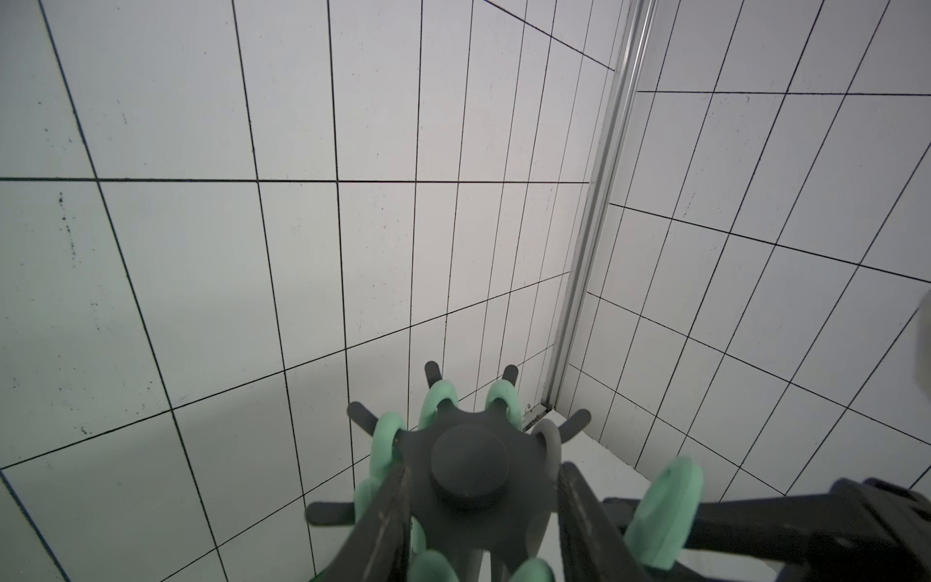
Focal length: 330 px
Operator: What is the lateral distance, with direction, from the gripper tips to the kitchen utensil rack located at x=472, y=466 in cm?
Robot: 0.3 to the left
